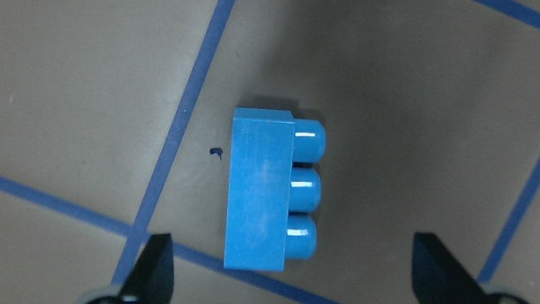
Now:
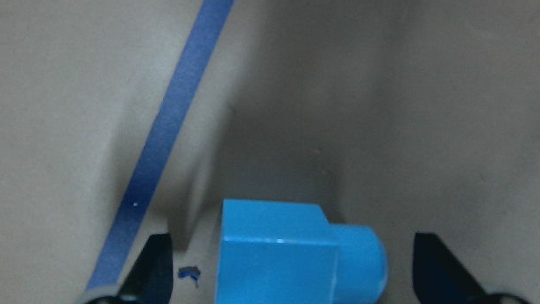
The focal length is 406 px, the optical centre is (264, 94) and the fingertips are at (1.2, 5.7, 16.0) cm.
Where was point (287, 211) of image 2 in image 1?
[271, 111]
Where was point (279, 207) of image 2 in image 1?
[266, 110]
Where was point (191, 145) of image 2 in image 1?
[216, 76]
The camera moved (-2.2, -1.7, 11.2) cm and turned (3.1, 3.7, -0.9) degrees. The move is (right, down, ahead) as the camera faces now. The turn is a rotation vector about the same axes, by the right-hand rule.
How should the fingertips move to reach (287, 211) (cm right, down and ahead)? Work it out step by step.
Match in image 1: (271, 111)
Lens distortion: small
With the camera's turn undone = (271, 111) rotated by (-3.1, -3.7, 0.9) degrees = (244, 133)
Shift in y = 133 - 211 = -78 px
Pixels from centre = 133 - 94 = 39 px
Depth = (focal length * move down - pixels from centre * move ahead) / shift = (406 * (-1.7) - 39 * 11.2) / (-78) = (-690.2 - 436.8) / (-78) = -1127 / (-78) = 14.4 cm
Right of the camera = (x - centre x) * depth / focal length = (287 - 264) * 14.4 / 406 = 0.8 cm
Down from the camera = (y - centre y) * depth / focal length = (211 - 94) * 14.4 / 406 = 4.1 cm
From the fingertips = (right, down, depth) - fingertips = (0.8, 4.1, 14.4) - (1.2, 5.7, 16.0) = (-0.4, -1.6, -1.6) cm
If I closed now, would that point be between the fingertips? maybe
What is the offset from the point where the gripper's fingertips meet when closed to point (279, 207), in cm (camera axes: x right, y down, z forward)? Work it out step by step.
Match in image 1: (266, 110)
Lens distortion: small
With the camera's turn undone = (266, 110) rotated by (-3.1, -3.7, 0.9) degrees = (239, 132)
Shift in y = 132 - 207 = -75 px
Pixels from centre = 132 - 94 = 38 px
Depth = (focal length * move down - pixels from centre * move ahead) / shift = (406 * (-1.7) - 38 * 11.2) / (-75) = (-690.2 - 425.6) / (-75) = -1115.8 / (-75) = 14.9 cm
Right of the camera = (x - centre x) * depth / focal length = (279 - 264) * 14.9 / 406 = 0.6 cm
Down from the camera = (y - centre y) * depth / focal length = (207 - 94) * 14.9 / 406 = 4.1 cm
From the fingertips = (right, down, depth) - fingertips = (0.6, 4.1, 14.9) - (1.2, 5.7, 16.0) = (-0.6, -1.6, -1.1) cm
If I closed now, would that point be between the fingertips? maybe
